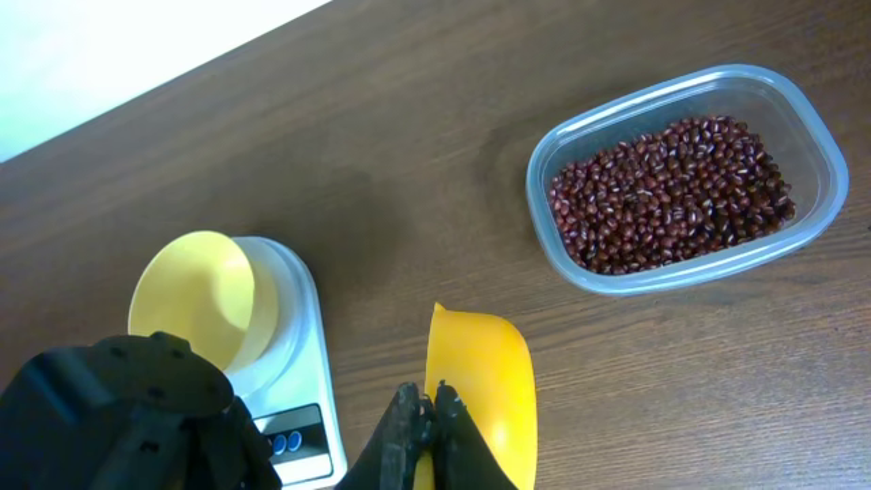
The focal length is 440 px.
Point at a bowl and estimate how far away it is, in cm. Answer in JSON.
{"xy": [739, 90], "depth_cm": 26.7}
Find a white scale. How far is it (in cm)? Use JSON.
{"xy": [282, 387], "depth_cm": 35.6}
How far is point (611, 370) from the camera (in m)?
0.305
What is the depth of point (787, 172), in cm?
26.3
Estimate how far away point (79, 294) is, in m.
0.496
